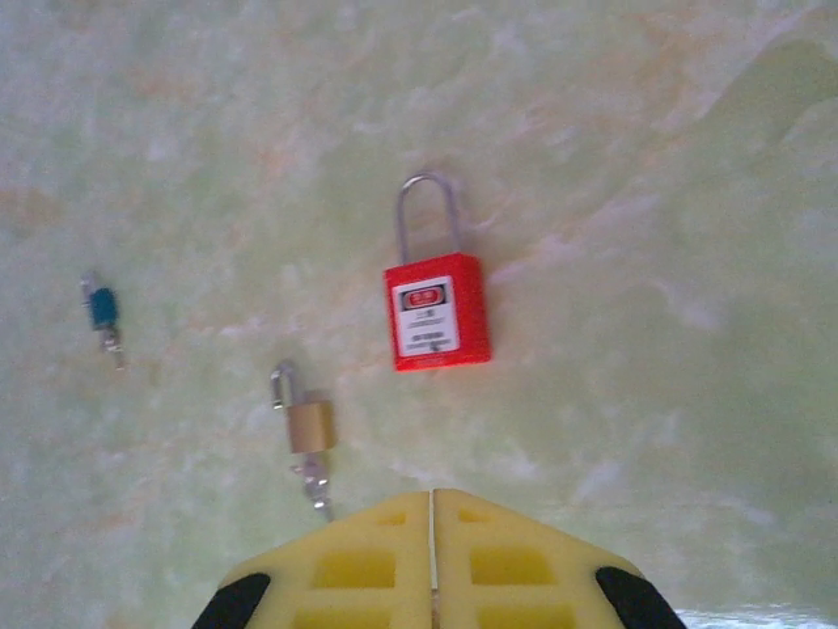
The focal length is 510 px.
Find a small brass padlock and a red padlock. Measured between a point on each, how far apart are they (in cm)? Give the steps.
Small brass padlock: at (309, 422), depth ~ 25.9 cm
Red padlock: at (435, 295), depth ~ 20.9 cm
Gap across the image ~ 8.8 cm
Depth gap = 25.9 - 20.9 = 5.0 cm
Total distance = sqrt(gap across the image**2 + depth gap**2) = sqrt(8.8**2 + 5.0**2) = 10.1 cm
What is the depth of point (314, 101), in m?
0.28
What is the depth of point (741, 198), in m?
0.17
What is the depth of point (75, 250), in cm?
41.0
